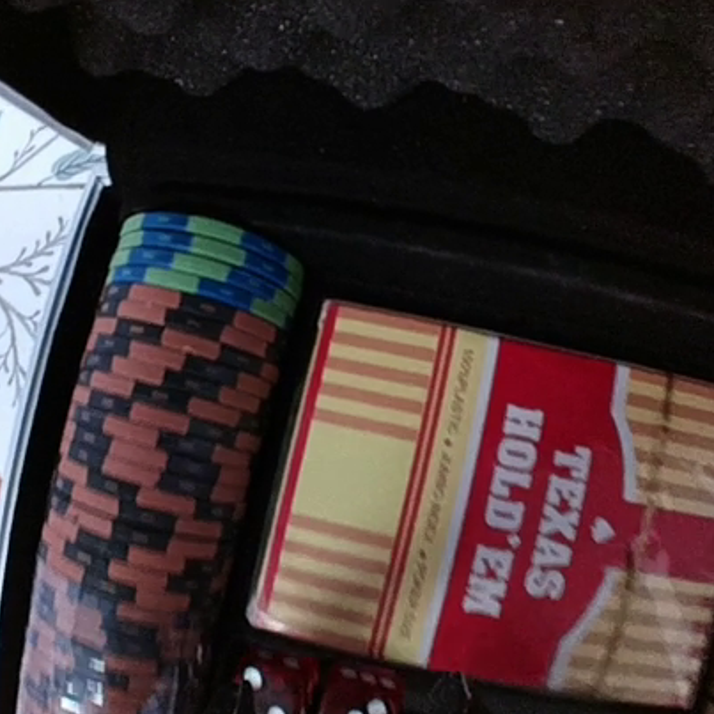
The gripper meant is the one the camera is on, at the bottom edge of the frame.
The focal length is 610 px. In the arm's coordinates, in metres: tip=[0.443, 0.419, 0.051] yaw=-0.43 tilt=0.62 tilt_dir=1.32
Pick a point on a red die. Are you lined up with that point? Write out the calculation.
Red die: pixel (360, 707)
Where the gripper would land if lowered straight down: (358, 676)
Gap right in the image ~ 0.000 m
Gap up in the image ~ -0.007 m
Image right, in the arm's axes = (cos(yaw), sin(yaw)) = (cos(-0.43), sin(-0.43)) = (0.909, -0.417)
Image up, in the arm's axes = (-sin(yaw), cos(yaw)) = (0.417, 0.909)
Move = gap right * image right + gap up * image up = 0.000 * (0.909, -0.417) + (-0.007) * (0.417, 0.909) = (-0.003, -0.006) m
Target = tip + move = (0.443, 0.419) + (-0.003, -0.006) = (0.440, 0.413) m
Distance to move = sqrt((-0.003)**2 + (-0.006)**2) = 0.007 m
Lined up (within 0.02 m)? 0.007 < 0.02, so yes
